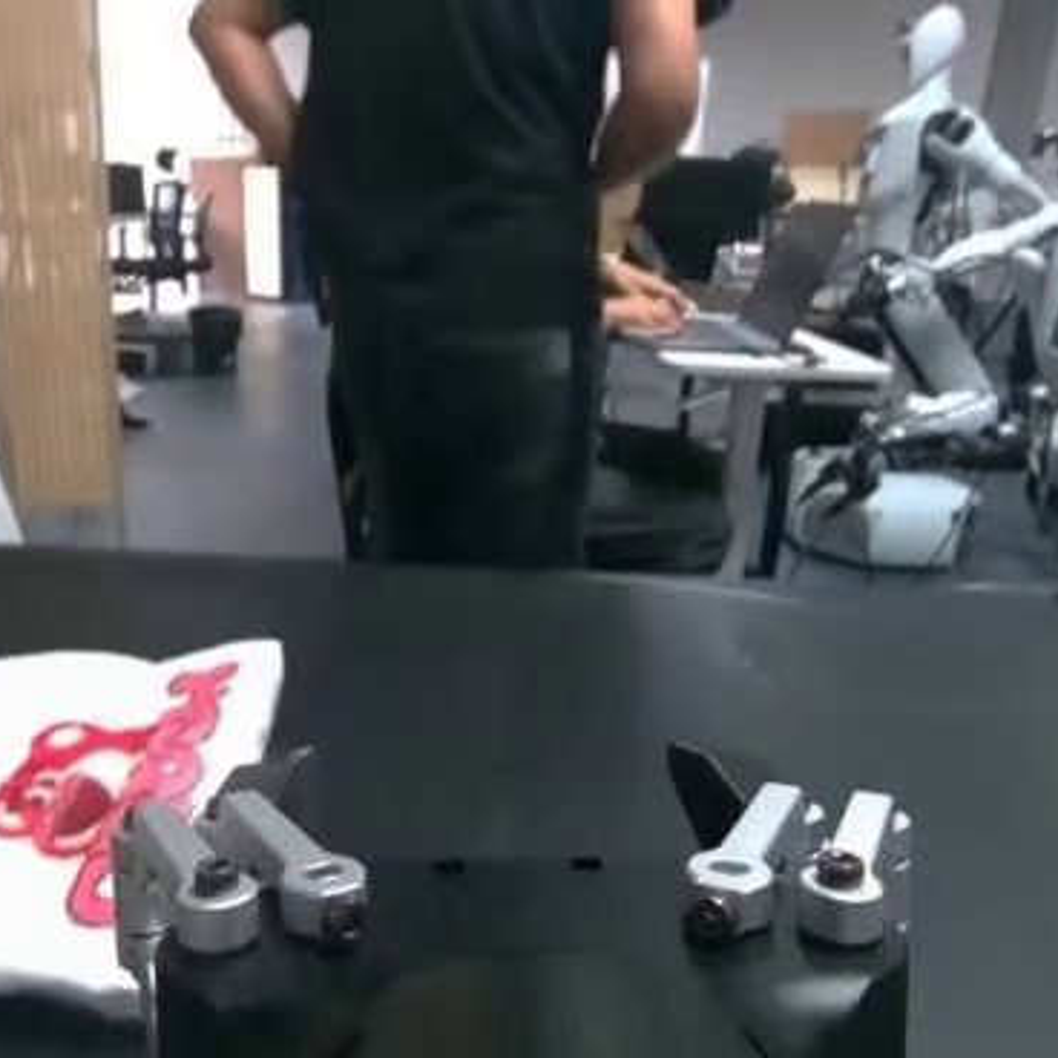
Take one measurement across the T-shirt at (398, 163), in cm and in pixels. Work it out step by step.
Physical size ≈ 34.1 cm
Opposite edges: (294, 163), (590, 163)
Apparent size = 590 - 294 = 296 px
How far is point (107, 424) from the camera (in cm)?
273.2
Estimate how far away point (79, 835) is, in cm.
36.6
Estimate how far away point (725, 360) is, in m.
1.463
